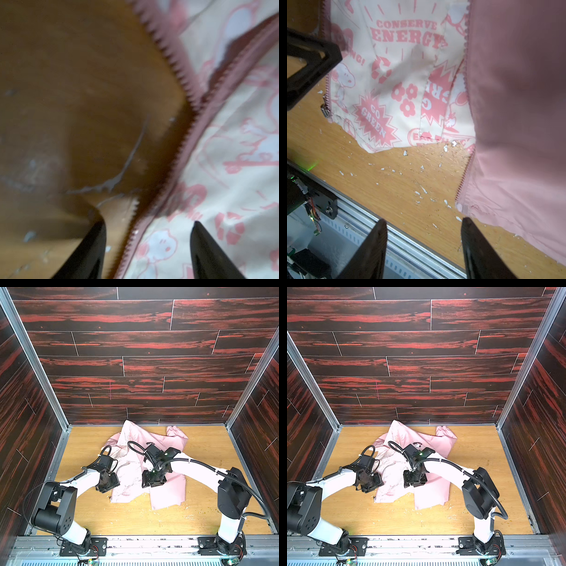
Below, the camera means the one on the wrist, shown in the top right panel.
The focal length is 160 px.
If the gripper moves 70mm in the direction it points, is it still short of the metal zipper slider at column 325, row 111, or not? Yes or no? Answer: Yes.
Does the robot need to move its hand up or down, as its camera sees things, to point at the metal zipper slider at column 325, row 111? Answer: Up, in the camera frame.
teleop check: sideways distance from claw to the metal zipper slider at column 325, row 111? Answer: My estimate is 137mm to the left.
